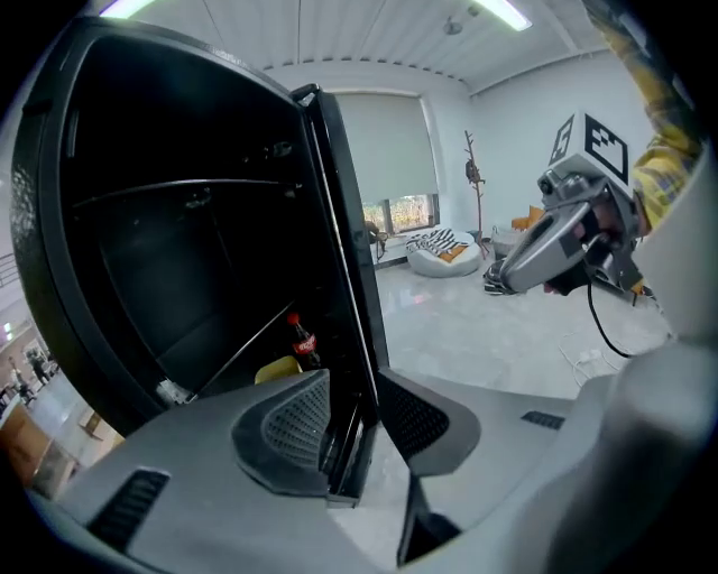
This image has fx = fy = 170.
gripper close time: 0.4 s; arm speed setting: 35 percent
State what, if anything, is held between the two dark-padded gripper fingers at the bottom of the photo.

The upright edge of a black door or panel is between the gripper fingers.

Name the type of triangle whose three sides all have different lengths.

A scalene triangle

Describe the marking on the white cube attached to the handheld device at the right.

The white cube has black-and-white square fiducial markers printed on its faces.

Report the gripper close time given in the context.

0.4 s

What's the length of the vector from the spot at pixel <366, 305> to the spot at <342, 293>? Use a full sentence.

The direct distance between the spot at pixel <366, 305> and the spot at <342, 293> works out to 5.7 cm.

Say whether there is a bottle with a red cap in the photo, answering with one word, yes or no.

Yes

